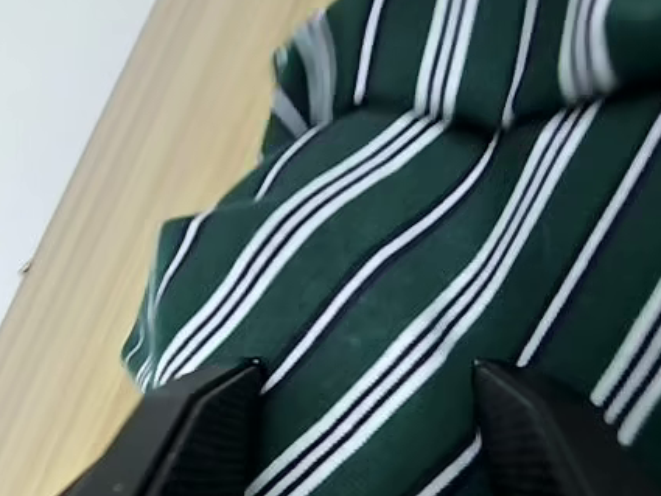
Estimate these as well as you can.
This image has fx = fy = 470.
Q1. How far is it from the spot at pixel 590,384 over to the spot at pixel 405,339?
A: 37 millimetres
B: 19 millimetres
A1. A

Q2. Which is at less depth: the spot at pixel 274,254 or the spot at pixel 630,199?
A: the spot at pixel 274,254
B: the spot at pixel 630,199
A2. B

Q3. quick q: the spot at pixel 517,344 under 200 millimetres from the cam?
A: No
B: Yes
A3. B

Q4. What is the distance between the camera and the spot at pixel 493,168?
A: 345 millimetres
B: 121 millimetres
C: 583 millimetres
D: 204 millimetres
A4. B

Q5. depth of the spot at pixel 590,384
A: 9 millimetres
B: 39 millimetres
C: 79 millimetres
D: 19 millimetres
A5. C

Q6. Estimate the camera's range to the spot at pixel 395,299.
A: 72 millimetres
B: 108 millimetres
A6. B

Q7. Estimate depth: the spot at pixel 405,339.
A: 101 millimetres
B: 46 millimetres
C: 10 millimetres
D: 21 millimetres
A7. A

